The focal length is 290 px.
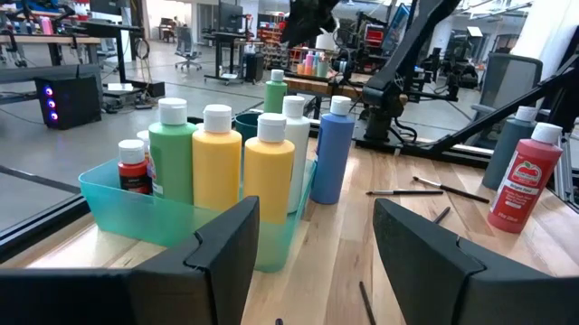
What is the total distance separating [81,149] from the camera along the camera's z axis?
2466mm

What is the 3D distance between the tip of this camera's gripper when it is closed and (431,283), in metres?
0.047

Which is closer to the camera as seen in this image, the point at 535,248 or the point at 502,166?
the point at 535,248

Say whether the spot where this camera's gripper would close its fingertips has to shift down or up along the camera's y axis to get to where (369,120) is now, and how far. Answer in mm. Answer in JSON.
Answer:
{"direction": "up", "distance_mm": 134}

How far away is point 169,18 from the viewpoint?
4511mm

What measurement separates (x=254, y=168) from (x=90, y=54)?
3600mm

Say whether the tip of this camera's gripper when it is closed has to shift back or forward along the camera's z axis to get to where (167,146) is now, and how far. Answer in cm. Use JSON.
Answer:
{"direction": "forward", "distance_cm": 18.7}

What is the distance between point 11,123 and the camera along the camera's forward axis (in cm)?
282.5

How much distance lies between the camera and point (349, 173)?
1.983 ft

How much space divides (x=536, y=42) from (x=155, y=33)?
481.5 centimetres

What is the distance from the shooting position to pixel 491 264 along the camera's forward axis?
61mm

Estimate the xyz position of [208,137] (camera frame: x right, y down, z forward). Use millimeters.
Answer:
(-82, -27, 289)

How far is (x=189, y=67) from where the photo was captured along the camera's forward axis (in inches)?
191.86

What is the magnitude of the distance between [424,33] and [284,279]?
0.636m

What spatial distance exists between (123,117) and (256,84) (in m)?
1.854

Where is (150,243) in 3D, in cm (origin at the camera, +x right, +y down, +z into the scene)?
(-17.3, 9.6, 35.6)

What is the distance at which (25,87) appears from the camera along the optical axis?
3216mm

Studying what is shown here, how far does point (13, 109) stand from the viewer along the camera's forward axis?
10.409ft

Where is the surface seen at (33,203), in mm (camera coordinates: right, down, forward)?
(-1528, 228, 1709)

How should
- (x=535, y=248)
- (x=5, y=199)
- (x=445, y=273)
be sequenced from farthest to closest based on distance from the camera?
(x=5, y=199) → (x=535, y=248) → (x=445, y=273)

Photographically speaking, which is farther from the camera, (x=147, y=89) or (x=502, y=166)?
(x=147, y=89)

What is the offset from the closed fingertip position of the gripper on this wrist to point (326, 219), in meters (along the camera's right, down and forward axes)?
(0.041, 0.063, 0.331)

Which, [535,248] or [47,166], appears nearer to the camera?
[535,248]

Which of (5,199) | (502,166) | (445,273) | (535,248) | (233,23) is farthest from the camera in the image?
(233,23)

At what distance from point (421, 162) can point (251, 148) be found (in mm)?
556

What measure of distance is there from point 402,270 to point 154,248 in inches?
13.18

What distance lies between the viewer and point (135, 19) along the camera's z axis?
130.40 inches
